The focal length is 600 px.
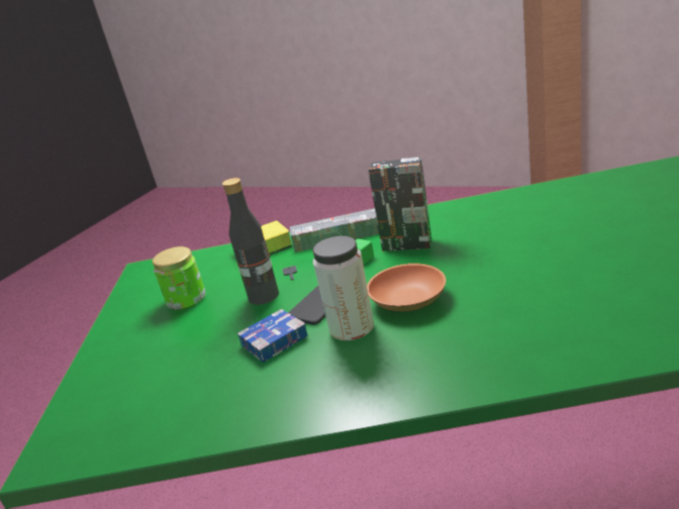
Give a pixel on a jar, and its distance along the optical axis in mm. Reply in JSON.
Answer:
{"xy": [178, 278], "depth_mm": 1095}

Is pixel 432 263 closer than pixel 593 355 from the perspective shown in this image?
No

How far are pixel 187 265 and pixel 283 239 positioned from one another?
9.30 inches

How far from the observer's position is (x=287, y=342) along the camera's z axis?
37.38 inches

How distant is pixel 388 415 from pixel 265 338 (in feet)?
0.843

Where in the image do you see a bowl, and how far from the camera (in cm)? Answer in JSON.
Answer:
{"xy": [406, 287], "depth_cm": 104.4}

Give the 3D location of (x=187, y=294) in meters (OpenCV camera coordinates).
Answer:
(-0.285, 0.075, 1.114)

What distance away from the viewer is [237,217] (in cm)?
102.6

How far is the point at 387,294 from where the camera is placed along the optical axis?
1.032m

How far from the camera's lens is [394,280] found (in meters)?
1.054

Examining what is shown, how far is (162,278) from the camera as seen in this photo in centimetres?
109.6

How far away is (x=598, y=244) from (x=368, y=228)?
1.456 ft

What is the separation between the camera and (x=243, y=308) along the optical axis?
42.95 inches

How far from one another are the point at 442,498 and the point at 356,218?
0.993 metres

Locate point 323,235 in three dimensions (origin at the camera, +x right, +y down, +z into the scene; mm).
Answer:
(-33, -39, 1249)

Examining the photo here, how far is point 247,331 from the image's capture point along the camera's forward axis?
97.0cm

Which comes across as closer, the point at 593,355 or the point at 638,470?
the point at 593,355

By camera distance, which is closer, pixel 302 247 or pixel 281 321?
pixel 281 321

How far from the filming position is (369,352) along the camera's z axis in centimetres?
90.3

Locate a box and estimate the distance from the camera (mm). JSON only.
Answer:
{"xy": [333, 227], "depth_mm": 1244}
